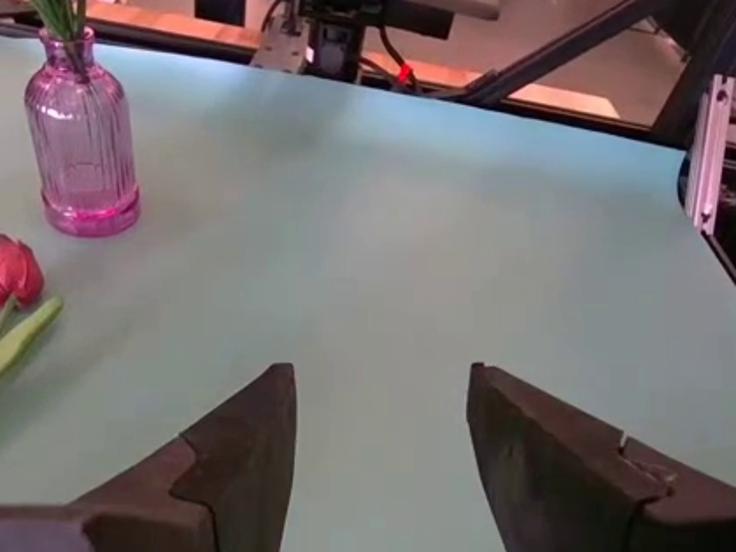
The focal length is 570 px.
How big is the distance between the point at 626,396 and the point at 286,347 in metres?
0.22

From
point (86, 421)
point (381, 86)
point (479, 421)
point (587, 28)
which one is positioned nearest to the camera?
point (479, 421)

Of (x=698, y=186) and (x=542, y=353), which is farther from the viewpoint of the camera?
(x=698, y=186)

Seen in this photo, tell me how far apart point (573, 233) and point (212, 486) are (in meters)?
0.48

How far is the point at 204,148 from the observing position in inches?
19.22

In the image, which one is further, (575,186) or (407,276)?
(575,186)

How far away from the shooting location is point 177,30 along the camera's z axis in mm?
659

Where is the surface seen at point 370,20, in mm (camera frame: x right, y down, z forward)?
(2, -249, 559)

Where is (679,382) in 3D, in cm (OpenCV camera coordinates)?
(20.6, 7.1, 38.6)

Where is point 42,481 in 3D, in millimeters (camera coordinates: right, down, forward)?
(-153, 96, 253)

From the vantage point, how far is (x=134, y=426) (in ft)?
0.93

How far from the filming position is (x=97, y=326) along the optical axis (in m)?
0.33

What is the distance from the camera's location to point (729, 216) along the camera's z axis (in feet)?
2.17

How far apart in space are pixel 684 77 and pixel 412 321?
42.3 cm

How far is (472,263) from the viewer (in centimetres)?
43.9

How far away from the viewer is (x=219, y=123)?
0.52m

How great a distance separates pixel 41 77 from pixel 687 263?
50.7cm

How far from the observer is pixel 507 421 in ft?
0.29

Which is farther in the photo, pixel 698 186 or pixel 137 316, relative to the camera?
pixel 698 186

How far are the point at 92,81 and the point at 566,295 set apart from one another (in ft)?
1.17

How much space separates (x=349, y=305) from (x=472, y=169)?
236mm

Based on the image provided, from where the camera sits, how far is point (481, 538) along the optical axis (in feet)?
0.91

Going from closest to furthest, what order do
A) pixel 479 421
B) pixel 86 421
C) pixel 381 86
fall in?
1. pixel 479 421
2. pixel 86 421
3. pixel 381 86
